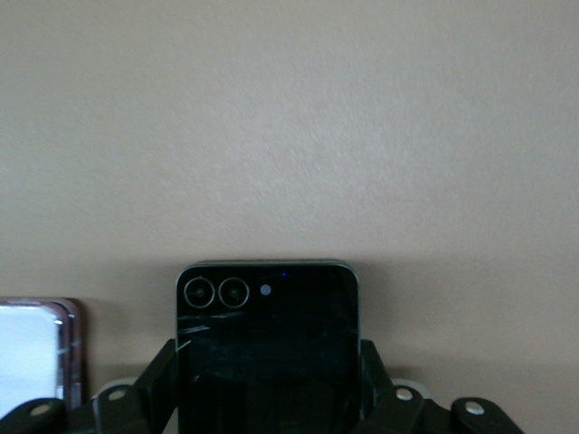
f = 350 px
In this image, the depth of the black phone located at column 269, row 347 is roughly 133 millimetres.
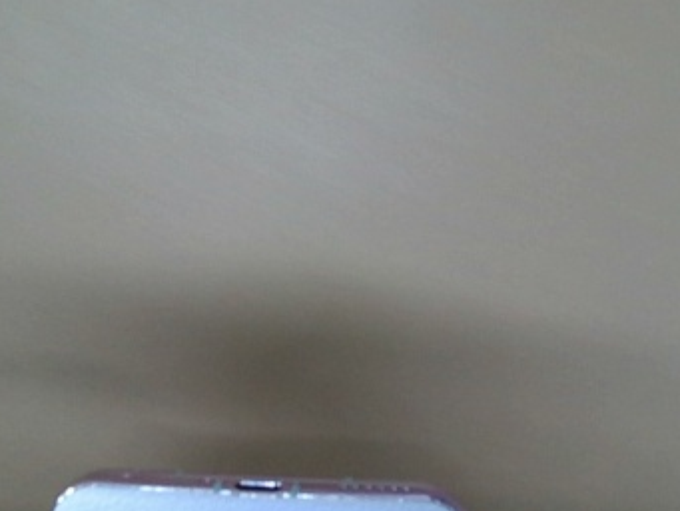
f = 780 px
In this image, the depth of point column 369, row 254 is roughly 216 millimetres.
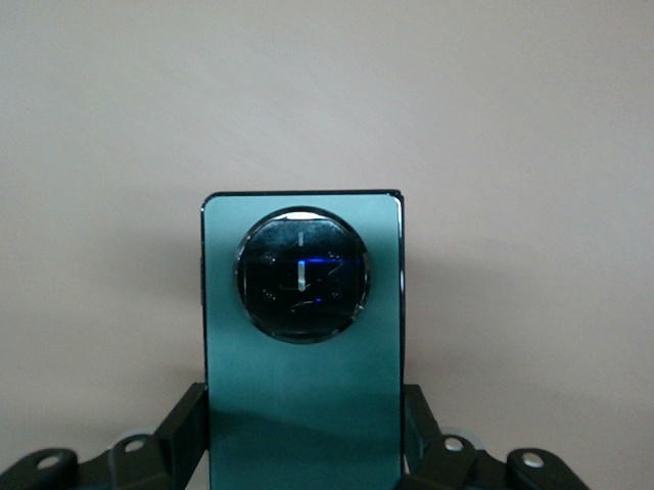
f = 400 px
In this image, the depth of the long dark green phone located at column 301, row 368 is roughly 132 millimetres.
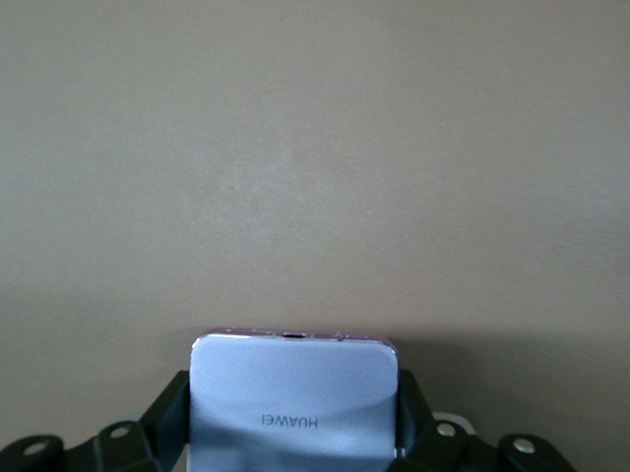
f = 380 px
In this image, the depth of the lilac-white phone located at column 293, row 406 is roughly 129 millimetres.
